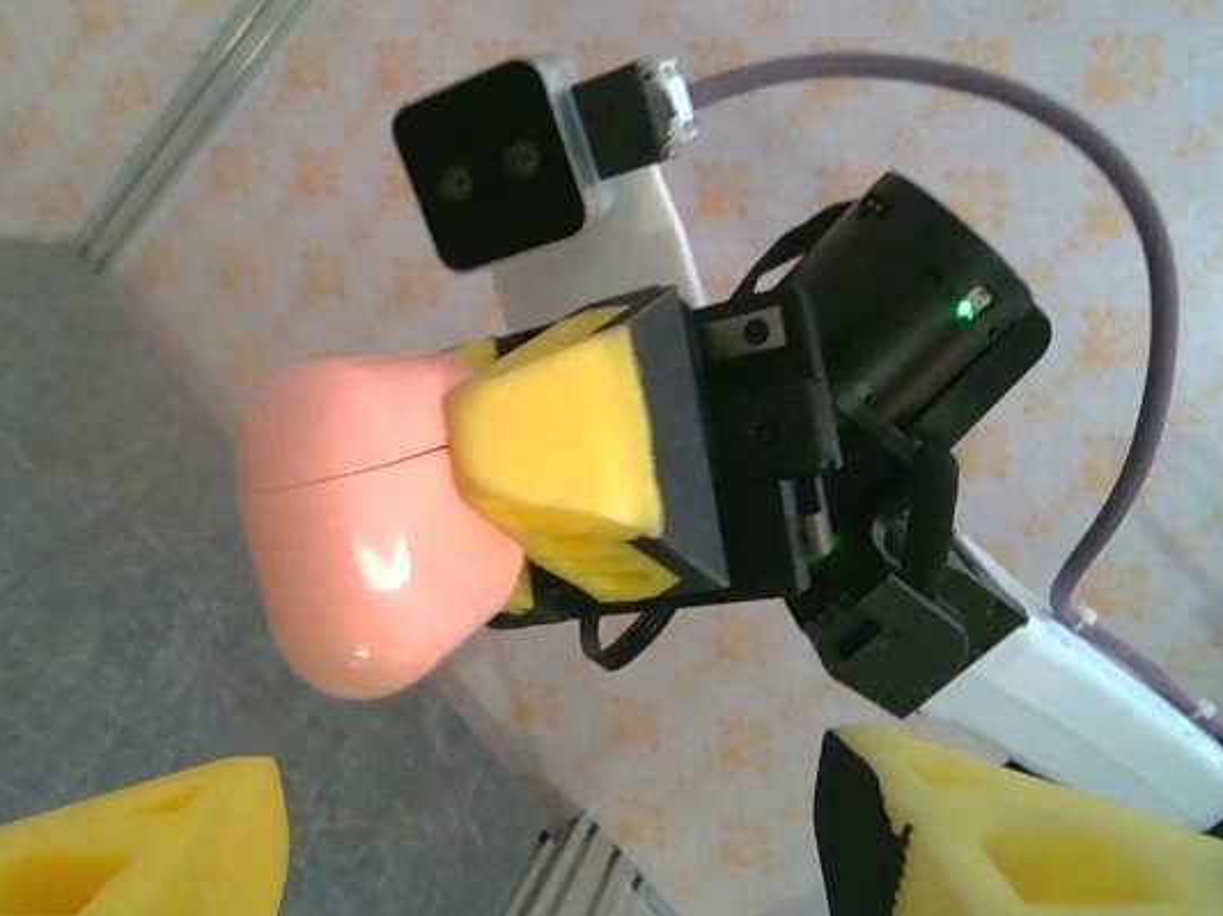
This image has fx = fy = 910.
(1) Give me the range from the camera to the salmon-pink charging case. Measure in cm.
Solution: 11.0 cm
(2) Looking at the picture, what's the actual width of the salmon-pink charging case? Measure in cm.
Solution: 2.9 cm
(3) Determine the length of the salmon-pink charging case. Measure in cm.
Solution: 4.2 cm
